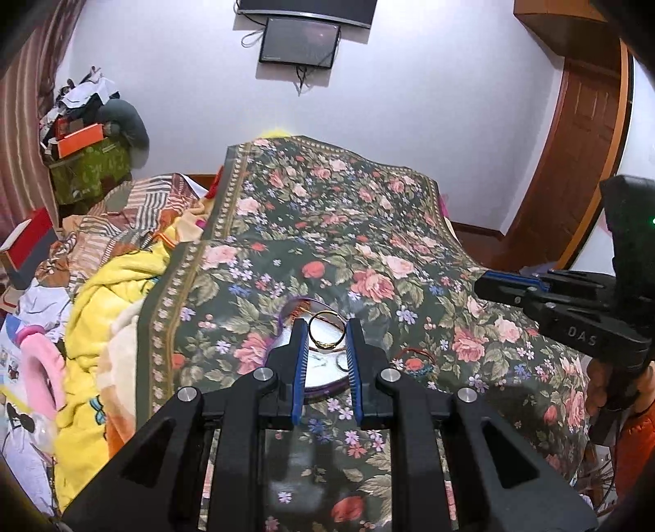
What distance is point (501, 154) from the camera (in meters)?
1.55

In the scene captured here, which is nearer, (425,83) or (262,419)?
(262,419)

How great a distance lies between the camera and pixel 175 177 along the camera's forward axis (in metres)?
0.81

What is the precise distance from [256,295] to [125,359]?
7.31 inches

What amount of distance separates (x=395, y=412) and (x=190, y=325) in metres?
0.24

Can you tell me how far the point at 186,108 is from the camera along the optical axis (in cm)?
109.7

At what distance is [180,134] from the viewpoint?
47.02 inches

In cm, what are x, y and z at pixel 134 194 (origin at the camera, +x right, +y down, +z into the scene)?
(-76.8, -27.2, 74.7)

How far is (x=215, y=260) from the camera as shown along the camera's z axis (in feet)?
1.02

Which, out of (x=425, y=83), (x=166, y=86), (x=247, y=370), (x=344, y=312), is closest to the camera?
(x=247, y=370)

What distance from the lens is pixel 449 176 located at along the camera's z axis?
1.66 metres

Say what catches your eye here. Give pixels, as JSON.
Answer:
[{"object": "floral bedspread", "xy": [348, 229]}, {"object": "gold bangle", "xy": [326, 332]}, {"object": "yellow blanket", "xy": [107, 311]}, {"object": "wooden door", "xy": [573, 164]}]

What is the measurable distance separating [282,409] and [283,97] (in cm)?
151.8

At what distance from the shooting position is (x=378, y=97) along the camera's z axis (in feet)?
4.10

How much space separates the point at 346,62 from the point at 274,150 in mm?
953

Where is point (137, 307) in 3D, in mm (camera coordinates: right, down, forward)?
(-235, 54, 241)

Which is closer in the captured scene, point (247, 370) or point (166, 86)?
point (247, 370)

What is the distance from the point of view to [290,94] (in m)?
1.19
